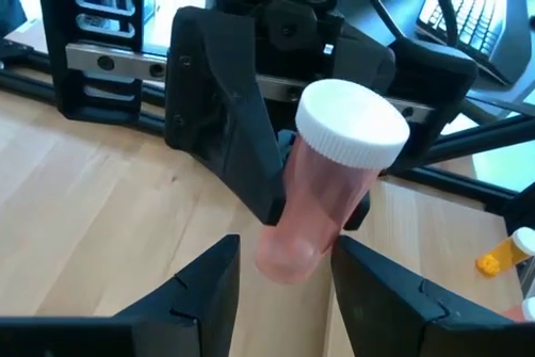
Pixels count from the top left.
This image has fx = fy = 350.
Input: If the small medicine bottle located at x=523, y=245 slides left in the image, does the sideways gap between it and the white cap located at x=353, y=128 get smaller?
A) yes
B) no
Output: A
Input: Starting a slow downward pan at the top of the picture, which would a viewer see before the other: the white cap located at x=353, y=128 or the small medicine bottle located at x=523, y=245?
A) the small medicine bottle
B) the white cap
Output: B
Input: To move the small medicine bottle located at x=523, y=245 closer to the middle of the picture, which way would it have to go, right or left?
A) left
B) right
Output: A
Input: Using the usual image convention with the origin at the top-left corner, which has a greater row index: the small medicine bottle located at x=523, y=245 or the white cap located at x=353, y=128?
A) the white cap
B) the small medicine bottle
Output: B
